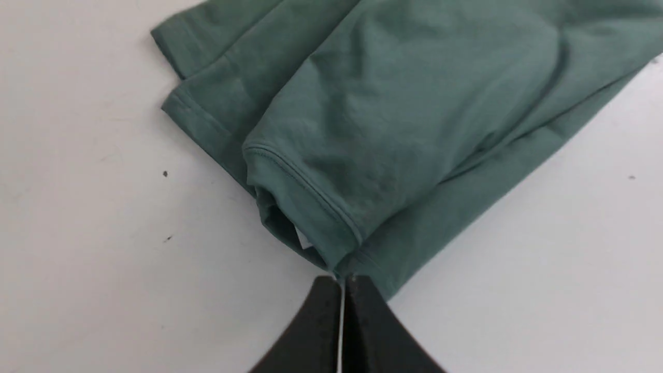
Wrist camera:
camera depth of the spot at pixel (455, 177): 31.9 cm
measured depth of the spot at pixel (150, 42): 35.6 cm
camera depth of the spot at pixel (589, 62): 33.7 cm
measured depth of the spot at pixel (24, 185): 34.3 cm
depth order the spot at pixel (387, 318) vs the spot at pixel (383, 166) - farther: the spot at pixel (383, 166)
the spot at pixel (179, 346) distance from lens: 33.1 cm
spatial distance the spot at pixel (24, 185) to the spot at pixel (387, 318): 34.6 cm
